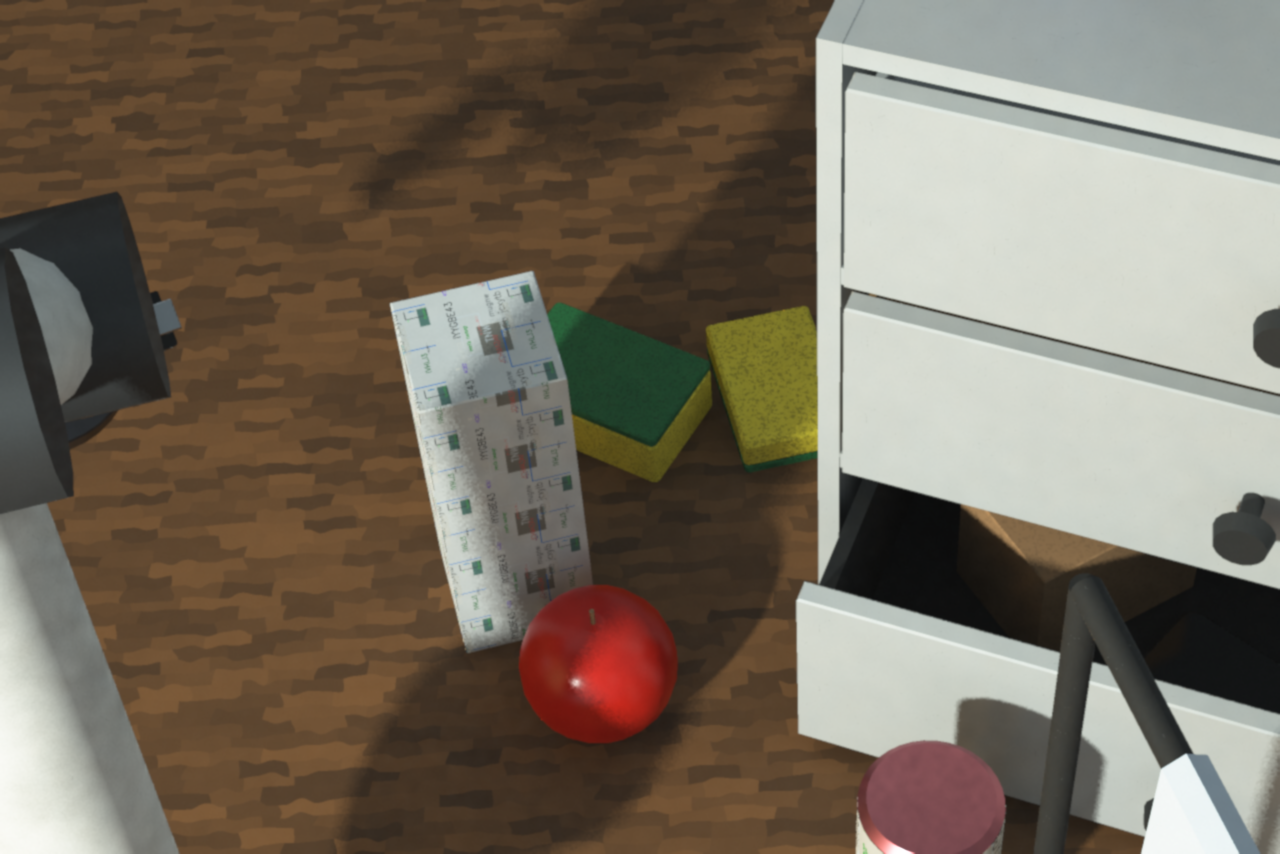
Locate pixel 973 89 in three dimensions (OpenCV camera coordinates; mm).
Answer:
(133, -135, 993)

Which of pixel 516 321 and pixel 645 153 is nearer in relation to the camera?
pixel 516 321

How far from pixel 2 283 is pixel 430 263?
2.417 ft

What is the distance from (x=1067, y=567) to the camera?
122.1 cm

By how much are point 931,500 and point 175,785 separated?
42.8 centimetres

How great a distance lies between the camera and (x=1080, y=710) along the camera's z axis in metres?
0.826

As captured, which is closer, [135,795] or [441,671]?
[135,795]

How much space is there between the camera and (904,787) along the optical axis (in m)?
1.114

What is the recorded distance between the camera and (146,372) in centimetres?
94.5

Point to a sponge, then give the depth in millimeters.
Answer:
(629, 392), 1377 millimeters

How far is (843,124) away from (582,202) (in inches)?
19.71

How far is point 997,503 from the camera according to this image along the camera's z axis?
3.843 ft

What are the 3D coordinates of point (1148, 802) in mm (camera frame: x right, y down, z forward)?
(236, 174, 1152)

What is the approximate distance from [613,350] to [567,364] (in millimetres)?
27

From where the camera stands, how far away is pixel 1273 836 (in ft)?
3.845

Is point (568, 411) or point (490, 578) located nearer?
point (568, 411)

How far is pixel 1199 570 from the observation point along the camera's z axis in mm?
1310

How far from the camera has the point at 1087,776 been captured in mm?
1193
